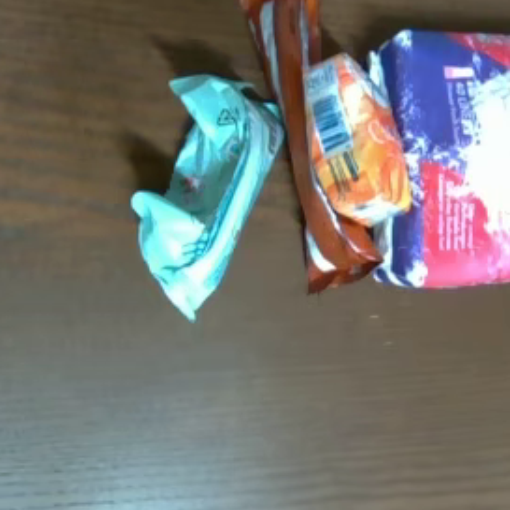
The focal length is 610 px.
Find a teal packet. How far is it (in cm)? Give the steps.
Location: (191, 217)
Endpoints: (154, 275), (239, 82)
Apparent size = √((239 - 154)² + (275 - 82)²) = 211 px
True size ≈ 10.2 cm
Distance = focal length × true size / apparent size = 610 × 10.2 / 211 = 29.5 cm
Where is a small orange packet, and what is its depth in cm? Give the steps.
Location: (361, 170)
Endpoints: (331, 60), (375, 222)
Apparent size = √((375 - 331)² + (222 - 60)²) = 168 px
True size ≈ 7.9 cm
Distance = focal length × true size / apparent size = 610 × 7.9 / 168 = 28.7 cm
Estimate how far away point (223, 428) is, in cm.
33.3
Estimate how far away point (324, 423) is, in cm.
34.9
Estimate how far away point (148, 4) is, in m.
0.326
